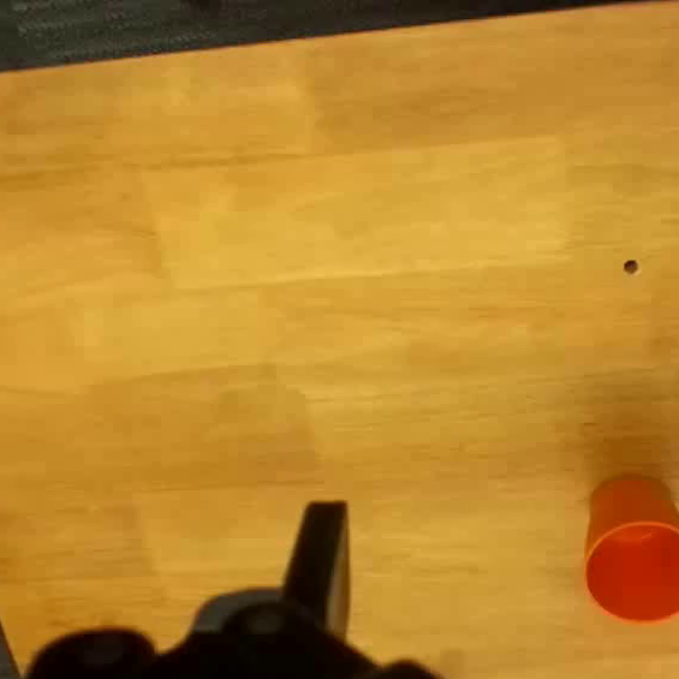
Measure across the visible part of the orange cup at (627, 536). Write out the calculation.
Actual size: about 9.7 cm
Opposite edges: (601, 484), (667, 616)
Apparent size = sqrt((667 - 601)^2 + (616 - 484)^2) = 148 px
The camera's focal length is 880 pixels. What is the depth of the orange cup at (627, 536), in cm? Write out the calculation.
Depth = focal length * actual size / apparent size = 880 * 9.7 / 148 = 57.7 cm
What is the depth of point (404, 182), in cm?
54.9
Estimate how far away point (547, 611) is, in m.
0.670
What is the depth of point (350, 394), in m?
0.614
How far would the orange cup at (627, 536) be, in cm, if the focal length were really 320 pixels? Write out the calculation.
Depth = focal length * actual size / apparent size = 320 * 9.7 / 148 = 21.0 cm
